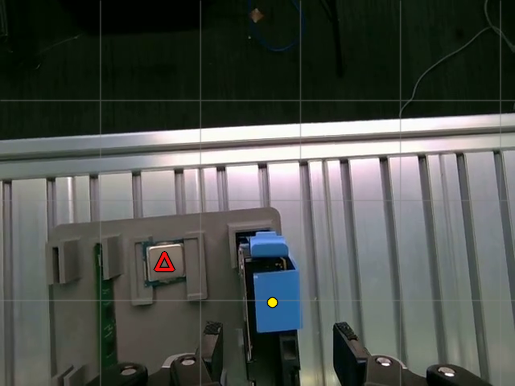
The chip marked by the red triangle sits 11 inches from the camera.
